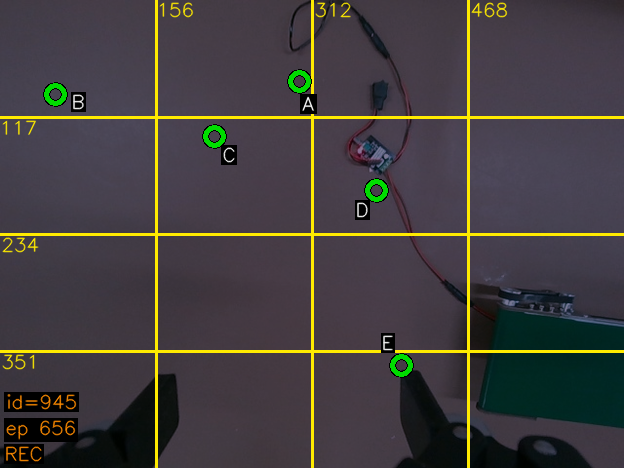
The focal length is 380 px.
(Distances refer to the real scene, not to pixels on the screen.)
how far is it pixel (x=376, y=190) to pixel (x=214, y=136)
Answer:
Roughly 25.0 centimetres.
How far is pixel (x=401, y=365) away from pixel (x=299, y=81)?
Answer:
Roughly 45.5 centimetres.
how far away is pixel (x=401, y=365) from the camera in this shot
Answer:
Roughly 59.3 centimetres.
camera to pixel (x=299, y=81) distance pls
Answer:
Roughly 53.7 centimetres.
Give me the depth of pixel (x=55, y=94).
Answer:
Roughly 53.6 centimetres.
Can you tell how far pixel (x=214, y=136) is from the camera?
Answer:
Roughly 54.6 centimetres.
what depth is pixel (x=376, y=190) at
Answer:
Roughly 55.8 centimetres.
